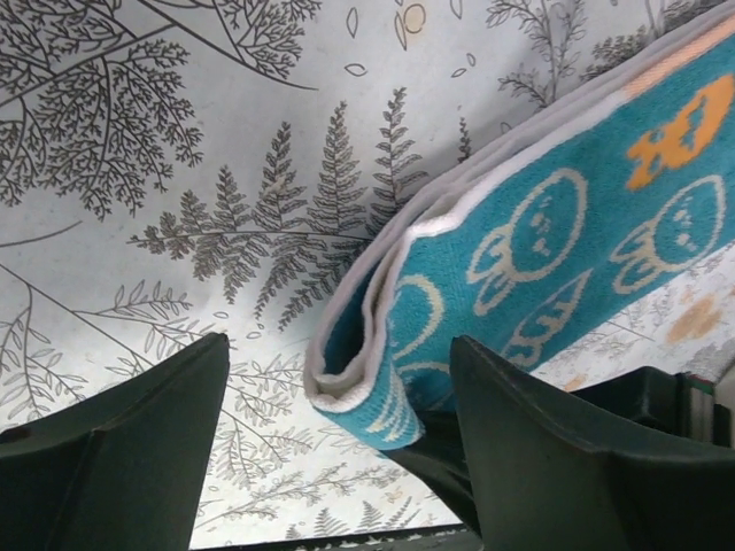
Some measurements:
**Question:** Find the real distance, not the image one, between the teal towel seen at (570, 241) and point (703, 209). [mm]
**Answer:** 87 millimetres

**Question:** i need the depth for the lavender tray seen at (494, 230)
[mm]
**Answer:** no lavender tray in this image

